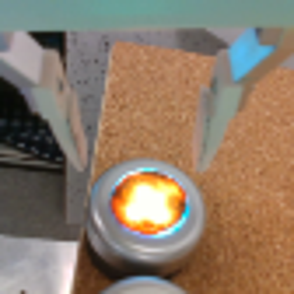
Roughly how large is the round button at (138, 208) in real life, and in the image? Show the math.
Actual size ≈ 6.4 cm
Edges: (105, 175), (186, 256)
Size in the image = √((186 − 105)² + (256 − 175)²) = 115 px
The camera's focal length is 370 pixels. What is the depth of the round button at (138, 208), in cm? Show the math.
Distance = focal length × actual size / size in the image = 370 × 6.4 / 115 = 20.6 cm
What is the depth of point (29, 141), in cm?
171.2
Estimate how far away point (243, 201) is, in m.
0.265
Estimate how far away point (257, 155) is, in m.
0.297
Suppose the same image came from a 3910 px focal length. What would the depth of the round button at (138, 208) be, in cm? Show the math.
Distance = focal length × actual size / size in the image = 3910 × 6.4 / 115 = 217.6 cm
